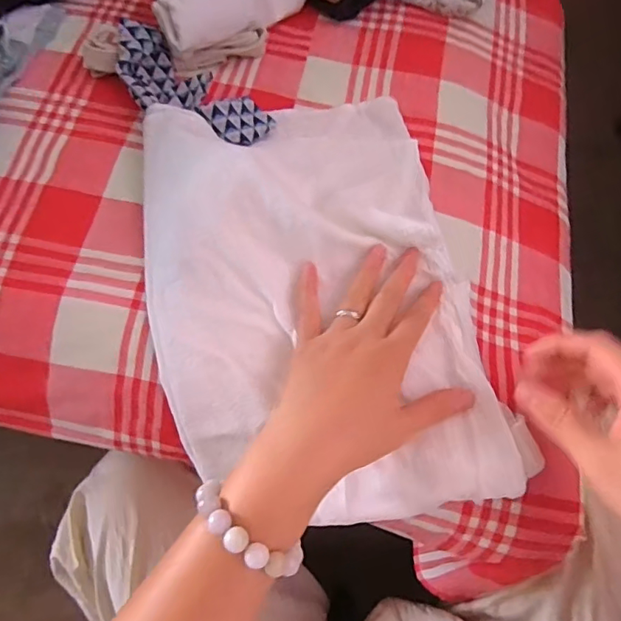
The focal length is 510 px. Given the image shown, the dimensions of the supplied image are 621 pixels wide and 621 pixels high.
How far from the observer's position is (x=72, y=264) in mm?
412

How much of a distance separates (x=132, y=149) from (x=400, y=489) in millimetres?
363

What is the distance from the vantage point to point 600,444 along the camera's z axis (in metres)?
0.281

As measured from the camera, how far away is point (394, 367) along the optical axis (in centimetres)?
33.3

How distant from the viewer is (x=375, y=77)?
1.631 feet

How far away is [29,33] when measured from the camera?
505mm

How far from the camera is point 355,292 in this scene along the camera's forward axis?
1.240 ft

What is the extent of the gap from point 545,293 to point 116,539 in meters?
0.427

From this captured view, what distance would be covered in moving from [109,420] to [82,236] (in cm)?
15.3

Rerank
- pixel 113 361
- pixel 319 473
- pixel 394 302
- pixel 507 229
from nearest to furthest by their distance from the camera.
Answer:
1. pixel 319 473
2. pixel 394 302
3. pixel 113 361
4. pixel 507 229

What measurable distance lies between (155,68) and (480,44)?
1.095ft

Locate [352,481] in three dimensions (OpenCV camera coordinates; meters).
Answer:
(0.029, 0.120, 0.356)

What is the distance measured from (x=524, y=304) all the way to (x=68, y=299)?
0.375 metres

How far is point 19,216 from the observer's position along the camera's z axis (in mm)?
426

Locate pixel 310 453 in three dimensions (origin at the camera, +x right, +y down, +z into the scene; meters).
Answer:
(0.000, 0.082, 0.293)

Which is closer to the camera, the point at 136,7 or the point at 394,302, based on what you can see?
the point at 394,302

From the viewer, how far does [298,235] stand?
0.380 meters

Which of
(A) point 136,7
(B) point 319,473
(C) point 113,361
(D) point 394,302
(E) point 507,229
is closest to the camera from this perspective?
(B) point 319,473

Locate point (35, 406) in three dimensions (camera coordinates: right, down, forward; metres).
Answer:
(-0.225, 0.079, 0.414)

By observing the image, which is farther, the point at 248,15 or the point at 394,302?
the point at 248,15

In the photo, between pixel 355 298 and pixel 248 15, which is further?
pixel 248 15

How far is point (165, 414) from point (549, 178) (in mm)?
425

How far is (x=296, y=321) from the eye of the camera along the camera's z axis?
375 millimetres
